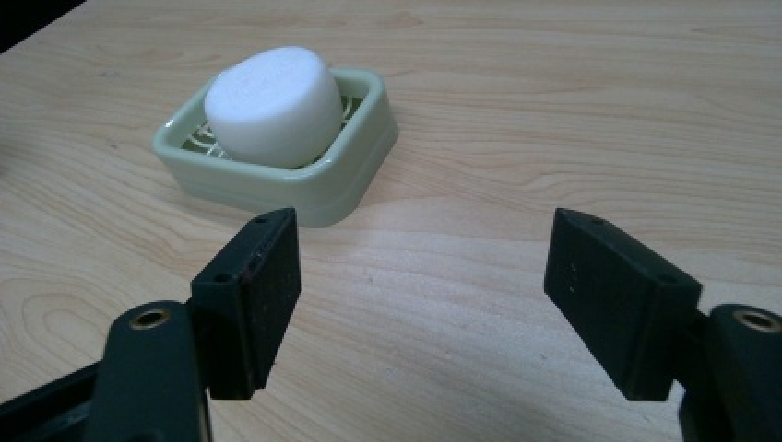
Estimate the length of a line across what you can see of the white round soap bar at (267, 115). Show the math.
Real span ≈ 6.2 cm
Opposite edges: (218, 140), (334, 83)
Apparent span = √((334 - 218)² + (140 - 83)²) = 129 px
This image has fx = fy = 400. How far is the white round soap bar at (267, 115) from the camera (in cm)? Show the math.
Depth = focal length · real span / apparent span = 400 · 6.2 / 129 = 19.2 cm
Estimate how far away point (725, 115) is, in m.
0.190
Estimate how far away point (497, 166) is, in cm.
20.0
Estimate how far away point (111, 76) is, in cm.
36.7
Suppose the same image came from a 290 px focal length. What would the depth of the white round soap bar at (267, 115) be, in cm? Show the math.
Depth = focal length · real span / apparent span = 290 · 6.2 / 129 = 13.9 cm
